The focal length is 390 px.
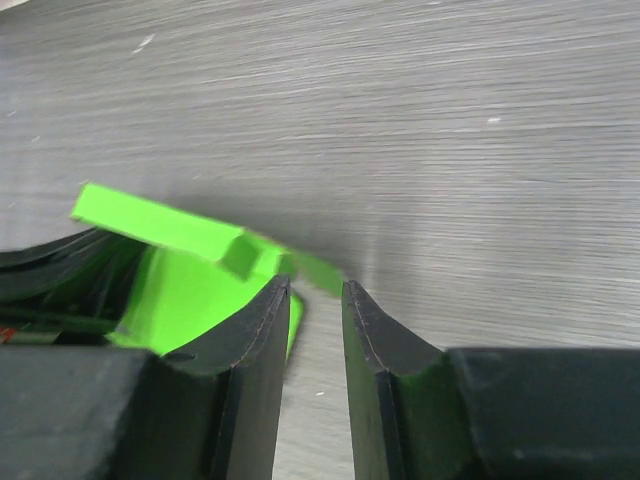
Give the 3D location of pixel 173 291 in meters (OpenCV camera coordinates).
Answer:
(-0.116, 0.041, 0.305)

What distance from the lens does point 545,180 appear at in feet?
0.722

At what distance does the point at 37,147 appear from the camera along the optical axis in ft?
1.292

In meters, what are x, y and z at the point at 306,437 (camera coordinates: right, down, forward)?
(-0.010, 0.132, 0.259)

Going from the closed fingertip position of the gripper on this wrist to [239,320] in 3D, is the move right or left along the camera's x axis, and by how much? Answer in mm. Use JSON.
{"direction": "left", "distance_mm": 18}

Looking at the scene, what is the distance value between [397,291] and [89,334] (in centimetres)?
21.1

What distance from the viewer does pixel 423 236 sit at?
0.243m

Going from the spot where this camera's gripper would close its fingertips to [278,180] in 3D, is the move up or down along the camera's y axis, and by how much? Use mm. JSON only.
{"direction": "up", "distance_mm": 61}

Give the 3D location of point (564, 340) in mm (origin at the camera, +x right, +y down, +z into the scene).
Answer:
(131, 55, 209)

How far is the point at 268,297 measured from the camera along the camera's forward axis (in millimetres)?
119

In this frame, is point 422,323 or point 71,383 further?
point 422,323

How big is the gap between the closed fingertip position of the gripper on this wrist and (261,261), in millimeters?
66

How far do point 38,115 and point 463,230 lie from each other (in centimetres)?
42.7

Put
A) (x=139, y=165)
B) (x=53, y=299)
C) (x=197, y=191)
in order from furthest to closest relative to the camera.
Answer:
(x=139, y=165) → (x=197, y=191) → (x=53, y=299)

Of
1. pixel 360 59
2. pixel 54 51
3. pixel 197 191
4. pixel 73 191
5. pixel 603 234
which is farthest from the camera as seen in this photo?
pixel 54 51

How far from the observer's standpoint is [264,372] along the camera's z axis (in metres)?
0.085

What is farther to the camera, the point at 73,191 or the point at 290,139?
the point at 73,191

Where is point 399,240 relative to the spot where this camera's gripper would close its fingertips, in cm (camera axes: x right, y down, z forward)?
(5.2, -1.7, 9.9)

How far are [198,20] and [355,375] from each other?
343 millimetres

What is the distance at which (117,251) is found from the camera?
0.914 ft

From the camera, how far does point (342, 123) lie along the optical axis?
270 millimetres

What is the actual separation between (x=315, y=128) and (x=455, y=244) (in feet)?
0.411

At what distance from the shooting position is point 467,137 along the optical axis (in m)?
0.238

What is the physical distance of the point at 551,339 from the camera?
0.212 metres

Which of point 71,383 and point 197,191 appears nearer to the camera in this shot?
point 71,383

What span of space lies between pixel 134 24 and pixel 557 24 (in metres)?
0.345

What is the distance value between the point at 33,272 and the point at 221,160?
14.5 cm
